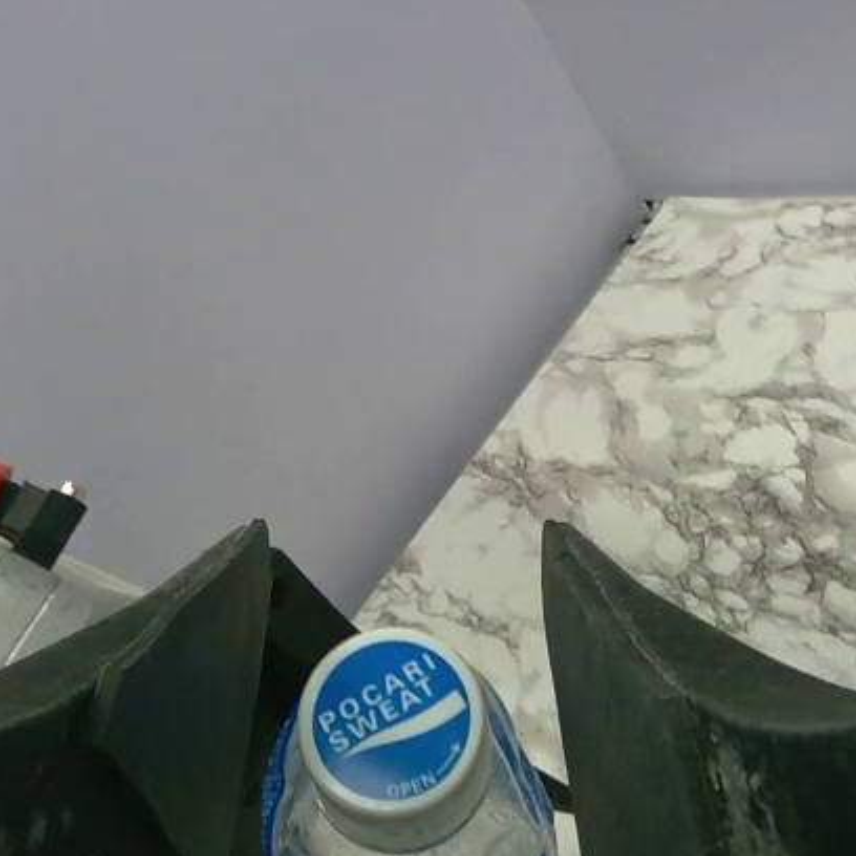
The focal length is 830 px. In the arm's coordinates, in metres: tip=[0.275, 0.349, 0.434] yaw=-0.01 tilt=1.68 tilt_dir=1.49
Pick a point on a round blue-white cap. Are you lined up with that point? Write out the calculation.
Round blue-white cap: pixel (393, 714)
Spot straight below the gripper: below the picture
Error right in the picture ~ -0.016 m
Error up in the picture ~ -0.019 m (as if seen from straight overhead; perspective puts the point's pixel above the landing spot)
Picture right, in the arm's axes = (cos(yaw), sin(yaw)) = (cos(-0.01), sin(-0.01)) = (1.000, -0.010)
Picture up, in the arm's axes = (-sin(yaw), cos(yaw)) = (0.010, 1.000)
Move = error right * picture right + error up * picture up = -0.016 * (1.000, -0.010) + (-0.019) * (0.010, 1.000) = (-0.016, -0.019) m
Goal = tip + move = (0.275, 0.349) + (-0.016, -0.019) = (0.259, 0.330) m
Length of the move = sqrt((-0.016)**2 + (-0.019)**2) = 0.025 m
Lined up (within 0.02 m)? 0.025 >= 0.02, so no
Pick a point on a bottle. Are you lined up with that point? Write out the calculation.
Bottle: pixel (408, 812)
Spot straight below the gripper: below the picture
Error right in the picture ~ -0.015 m
Error up in the picture ~ -0.037 m (as if seen from straight overhead; perspective puts the point's pixel above the landing spot)
Picture right, in the arm's axes = (cos(yaw), sin(yaw)) = (cos(-0.01), sin(-0.01)) = (1.000, -0.010)
Picture up, in the arm's axes = (-sin(yaw), cos(yaw)) = (0.010, 1.000)
Move = error right * picture right + error up * picture up = -0.015 * (1.000, -0.010) + (-0.037) * (0.010, 1.000) = (-0.015, -0.037) m
Goal = tip + move = (0.275, 0.349) + (-0.015, -0.037) = (0.260, 0.312) m
Length of the move = sqrt((-0.015)**2 + (-0.037)**2) = 0.040 m
Lined up (within 0.02 m)? 0.040 >= 0.02, so no
